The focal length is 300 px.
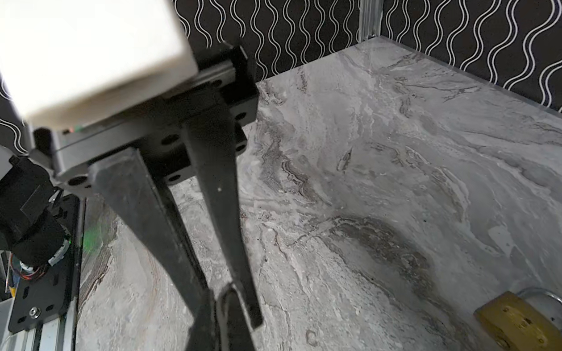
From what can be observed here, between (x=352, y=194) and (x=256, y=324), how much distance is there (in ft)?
1.108

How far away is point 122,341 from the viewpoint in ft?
1.082

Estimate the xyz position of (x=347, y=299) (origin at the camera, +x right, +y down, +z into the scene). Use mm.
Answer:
(64, 120, 356)

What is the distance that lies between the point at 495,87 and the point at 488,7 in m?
0.129

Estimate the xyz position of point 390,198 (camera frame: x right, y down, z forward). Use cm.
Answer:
(13.7, 2.5, 43.8)

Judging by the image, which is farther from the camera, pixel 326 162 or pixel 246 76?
pixel 326 162

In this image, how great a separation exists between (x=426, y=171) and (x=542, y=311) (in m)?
0.172

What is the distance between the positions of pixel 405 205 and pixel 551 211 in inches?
5.62

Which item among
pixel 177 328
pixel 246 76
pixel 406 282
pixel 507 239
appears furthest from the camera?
pixel 507 239

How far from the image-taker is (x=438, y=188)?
17.49 inches

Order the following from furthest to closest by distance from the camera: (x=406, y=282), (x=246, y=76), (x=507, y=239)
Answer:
(x=507, y=239) > (x=406, y=282) > (x=246, y=76)

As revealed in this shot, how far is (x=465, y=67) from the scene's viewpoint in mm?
647

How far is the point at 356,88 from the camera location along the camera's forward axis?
613 millimetres

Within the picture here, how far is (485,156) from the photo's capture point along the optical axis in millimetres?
476

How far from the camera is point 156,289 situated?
0.366 meters

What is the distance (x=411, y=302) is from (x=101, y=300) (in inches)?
13.90

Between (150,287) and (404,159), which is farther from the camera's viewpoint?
(404,159)

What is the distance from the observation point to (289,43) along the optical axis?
0.725m

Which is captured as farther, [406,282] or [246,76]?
[406,282]

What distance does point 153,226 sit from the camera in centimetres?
11.0

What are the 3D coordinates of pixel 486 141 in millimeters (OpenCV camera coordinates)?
(283, -51, 494)

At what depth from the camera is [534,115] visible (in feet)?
1.712

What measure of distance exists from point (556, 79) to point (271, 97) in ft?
1.444
